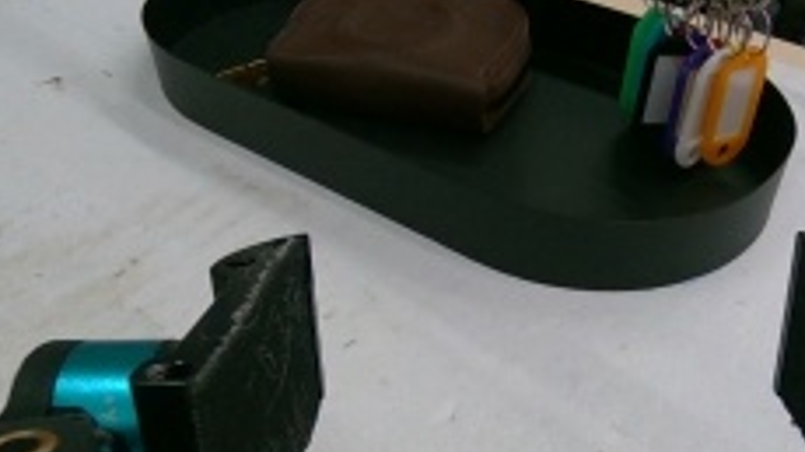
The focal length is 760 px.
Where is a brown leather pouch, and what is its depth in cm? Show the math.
Pixel: (393, 50)
Endpoints: (280, 32), (526, 67)
Apparent size = √((526 − 280)² + (67 − 32)²) = 248 px
Real size ≈ 10.8 cm
Distance = focal length × real size / apparent size = 760 × 10.8 / 248 = 33.1 cm
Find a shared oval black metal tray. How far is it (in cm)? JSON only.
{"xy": [600, 197], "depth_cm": 29.5}
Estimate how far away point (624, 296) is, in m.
0.257
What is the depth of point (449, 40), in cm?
32.3
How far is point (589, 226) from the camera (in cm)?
23.9
